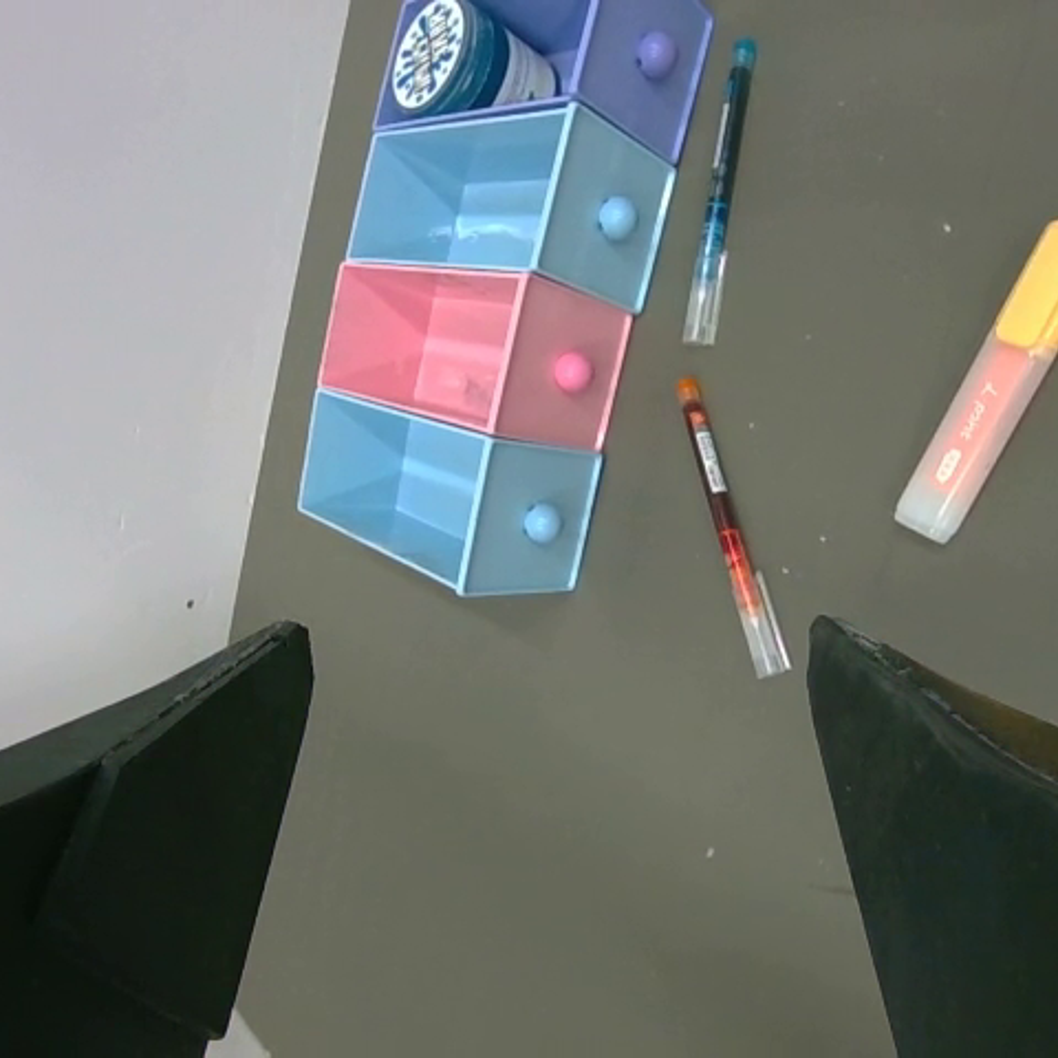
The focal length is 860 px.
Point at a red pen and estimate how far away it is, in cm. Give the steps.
Location: (750, 589)
Edges: (681, 382), (775, 673)
Size in the image = sqrt((775 - 681)^2 + (673 - 382)^2) = 306 px
True size ≈ 14.0 cm
Distance from the camera = focal length * true size / size in the image = 860 * 14.0 / 306 = 39.3 cm
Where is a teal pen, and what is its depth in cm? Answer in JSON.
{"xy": [706, 292], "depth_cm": 40.0}
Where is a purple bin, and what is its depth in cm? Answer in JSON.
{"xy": [629, 56], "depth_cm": 38.7}
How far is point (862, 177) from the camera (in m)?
0.355
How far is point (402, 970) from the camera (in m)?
0.524
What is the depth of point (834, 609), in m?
0.350
